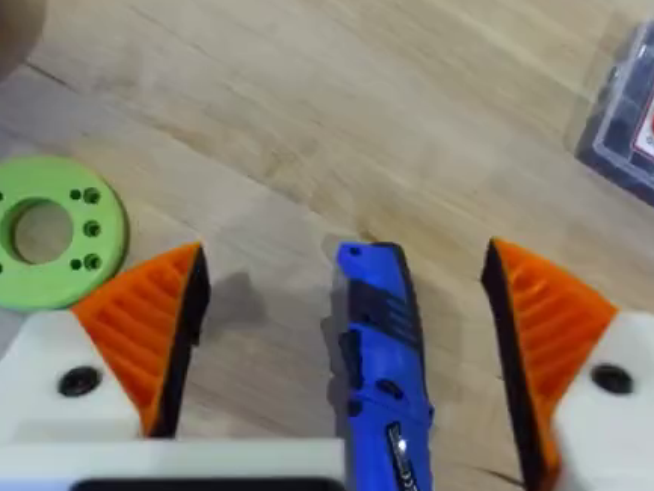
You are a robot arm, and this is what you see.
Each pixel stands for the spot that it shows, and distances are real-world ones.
A straight line from pixel (361, 168) to pixel (207, 423) would be 7.7in long.
Relative to the camera, pixel (47, 117) sits at a depth of 13.7in.
Along the camera's viewing axis, pixel (604, 94) is 17.3in out.
The camera is separated from pixel (316, 92) by 15.3in.
The camera sees pixel (209, 420) at a depth of 13.4in.
The vector from pixel (47, 117) to pixel (440, 328) has a length of 11.4in.
